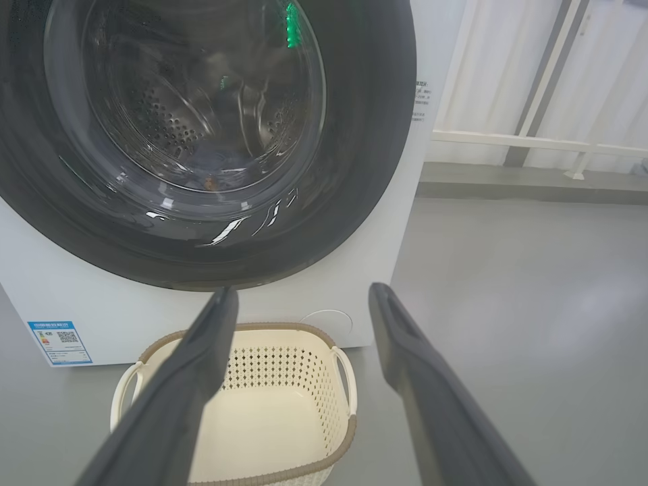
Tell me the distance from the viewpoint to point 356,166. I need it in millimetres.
~373 millimeters.
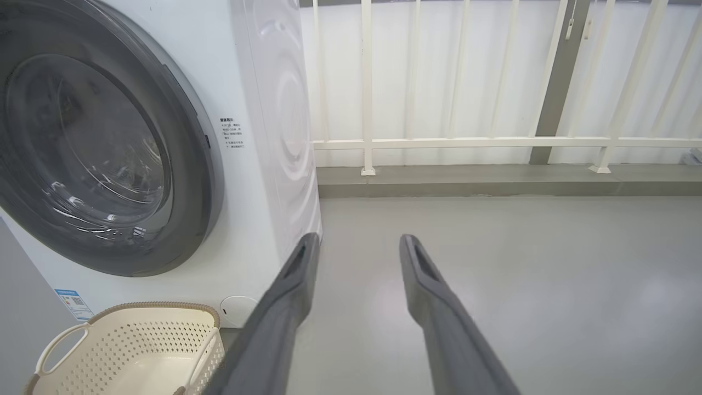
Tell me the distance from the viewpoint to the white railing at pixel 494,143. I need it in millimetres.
~1148 millimeters.
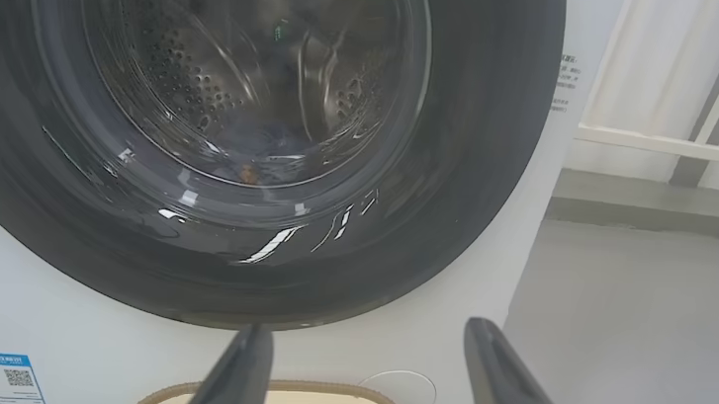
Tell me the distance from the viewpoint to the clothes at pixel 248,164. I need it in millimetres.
~441 millimeters.
